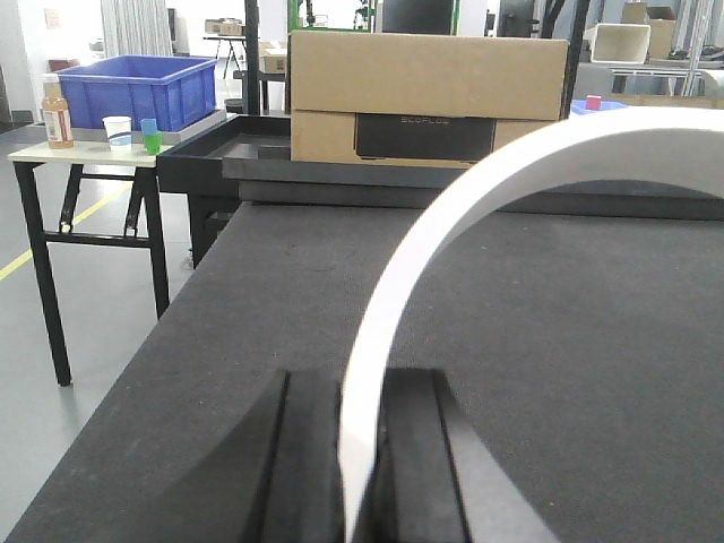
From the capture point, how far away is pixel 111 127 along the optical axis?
1.52 meters

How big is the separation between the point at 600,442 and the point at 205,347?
1.248 ft

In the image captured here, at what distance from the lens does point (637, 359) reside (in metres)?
0.58

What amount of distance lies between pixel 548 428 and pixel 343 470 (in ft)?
1.47

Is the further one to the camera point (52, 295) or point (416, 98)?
point (52, 295)

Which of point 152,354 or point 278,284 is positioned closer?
point 152,354

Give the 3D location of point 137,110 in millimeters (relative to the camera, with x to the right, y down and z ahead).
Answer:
(-583, -374, 1565)

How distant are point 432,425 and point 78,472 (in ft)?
1.42

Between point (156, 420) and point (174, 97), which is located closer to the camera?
point (156, 420)

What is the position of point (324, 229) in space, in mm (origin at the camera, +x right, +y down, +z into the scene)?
(-38, -26, 907)

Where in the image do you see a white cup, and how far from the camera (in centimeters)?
(118,131), 152.0 centimeters

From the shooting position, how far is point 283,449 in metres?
0.08

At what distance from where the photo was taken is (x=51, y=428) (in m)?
1.67

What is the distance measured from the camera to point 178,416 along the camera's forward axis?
1.597 ft

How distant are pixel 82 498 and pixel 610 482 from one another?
389 millimetres

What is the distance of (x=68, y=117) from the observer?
1.55 metres

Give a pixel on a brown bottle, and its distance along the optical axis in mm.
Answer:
[57,112], 1524 mm

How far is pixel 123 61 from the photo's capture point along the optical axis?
193.1 cm

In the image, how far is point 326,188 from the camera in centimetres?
99.3
